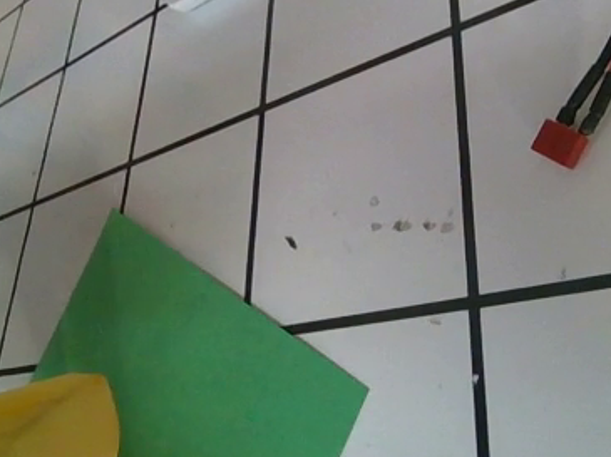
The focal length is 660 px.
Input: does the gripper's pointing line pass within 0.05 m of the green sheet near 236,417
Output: Nope.
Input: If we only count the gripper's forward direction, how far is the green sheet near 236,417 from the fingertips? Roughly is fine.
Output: 11 cm ahead.
